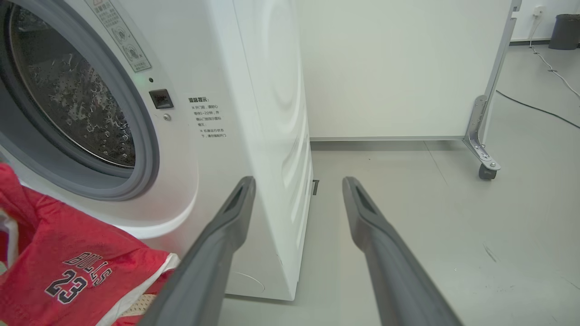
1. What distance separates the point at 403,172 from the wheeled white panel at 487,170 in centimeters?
roughly 25.1 cm
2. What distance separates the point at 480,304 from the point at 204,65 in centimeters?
roughly 66.2 cm
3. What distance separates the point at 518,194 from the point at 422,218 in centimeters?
roughly 32.7 cm
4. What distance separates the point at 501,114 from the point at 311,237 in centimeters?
roughly 120.3 cm
